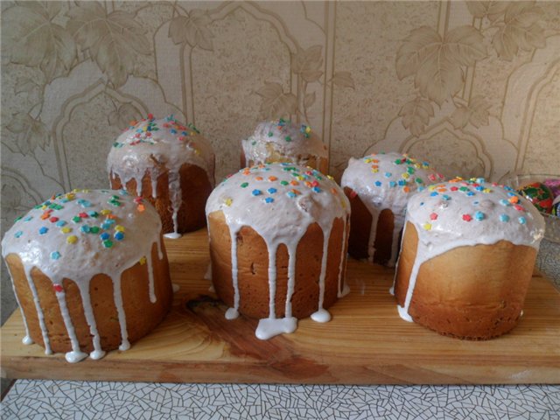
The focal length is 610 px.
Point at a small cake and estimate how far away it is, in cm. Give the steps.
Position in the image: (278, 245)
Endpoints: (276, 164), (280, 332)
Apparent size = sqrt((280 - 276)**2 + (332 - 164)**2) = 168 px
Real size ~ 12.5 cm
Distance from the camera = focal length * real size / apparent size = 610 * 12.5 / 168 = 45.4 cm
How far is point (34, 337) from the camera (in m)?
0.425
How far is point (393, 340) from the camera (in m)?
0.435
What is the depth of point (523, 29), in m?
0.578
